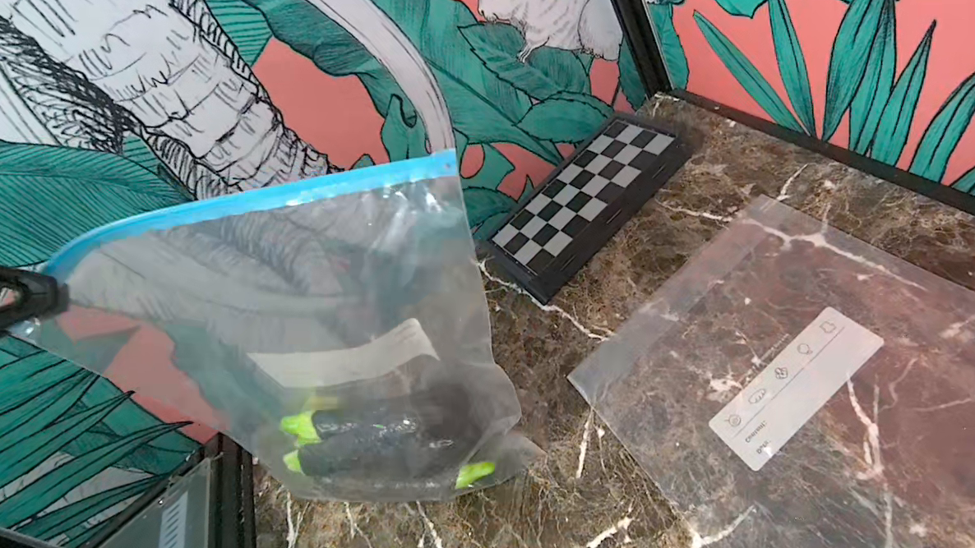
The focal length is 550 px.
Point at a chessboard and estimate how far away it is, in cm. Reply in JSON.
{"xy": [620, 168], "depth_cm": 65.2}
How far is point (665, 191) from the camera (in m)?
0.646
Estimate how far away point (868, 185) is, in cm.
52.0
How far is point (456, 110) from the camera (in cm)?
70.9
